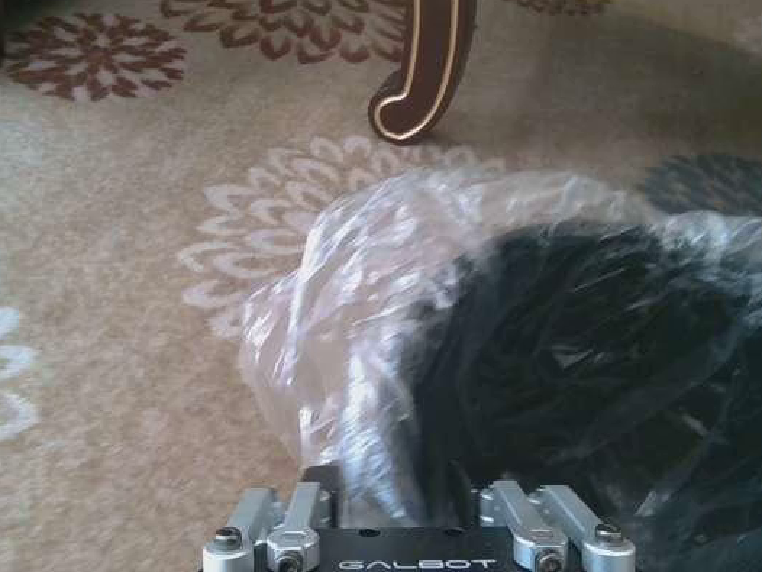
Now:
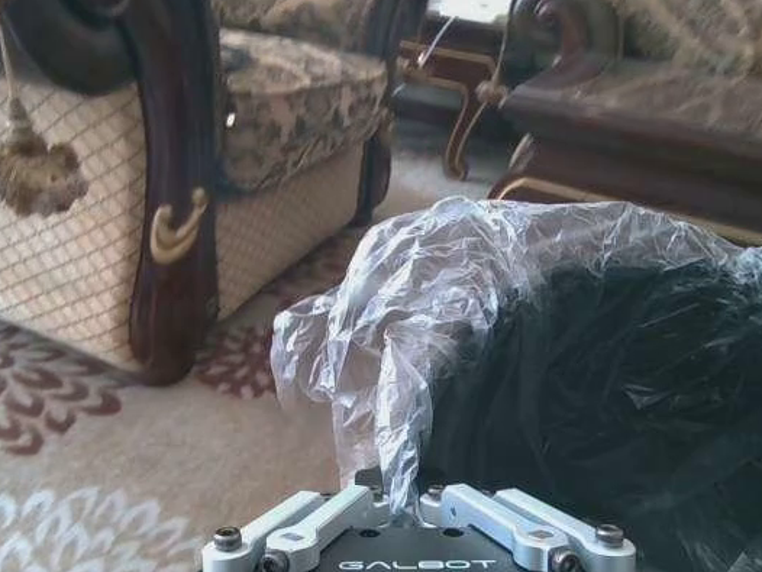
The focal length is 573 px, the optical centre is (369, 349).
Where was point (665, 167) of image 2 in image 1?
out of view
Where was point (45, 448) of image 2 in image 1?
out of view
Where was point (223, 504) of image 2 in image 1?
[31, 228]
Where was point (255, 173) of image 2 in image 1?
out of view
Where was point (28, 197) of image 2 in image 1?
out of view
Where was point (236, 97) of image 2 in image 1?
out of view
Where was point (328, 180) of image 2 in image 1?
out of view
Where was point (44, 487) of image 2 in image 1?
out of view
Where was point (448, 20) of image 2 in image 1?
out of view
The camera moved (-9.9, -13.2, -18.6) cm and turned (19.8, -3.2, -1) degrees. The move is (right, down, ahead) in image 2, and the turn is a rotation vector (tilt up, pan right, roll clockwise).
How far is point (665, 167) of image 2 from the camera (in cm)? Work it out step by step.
Match in image 1: out of view, so can't triangulate
Estimated depth ≈ 64.0 cm
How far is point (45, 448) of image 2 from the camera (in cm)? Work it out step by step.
Match in image 1: out of view, so can't triangulate
Estimated depth ≈ 78.4 cm
